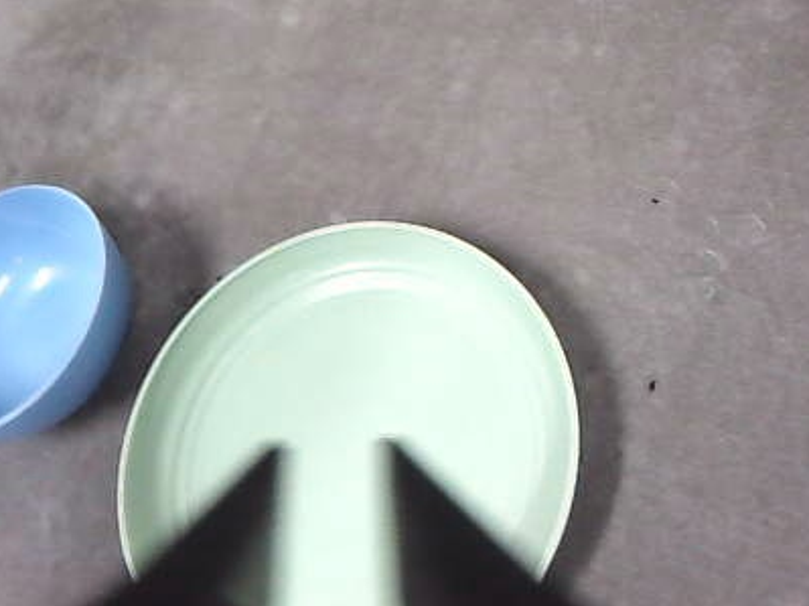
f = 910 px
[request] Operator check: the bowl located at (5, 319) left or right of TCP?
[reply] Left.
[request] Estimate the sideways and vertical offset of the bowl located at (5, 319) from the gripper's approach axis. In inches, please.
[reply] 6.9 in left / 5.6 in down.
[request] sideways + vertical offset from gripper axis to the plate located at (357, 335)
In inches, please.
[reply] 0.5 in right / 4.5 in down.
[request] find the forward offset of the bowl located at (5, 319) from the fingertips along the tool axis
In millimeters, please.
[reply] 343 mm.
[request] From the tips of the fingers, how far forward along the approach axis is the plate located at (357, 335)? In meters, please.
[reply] 0.268 m.
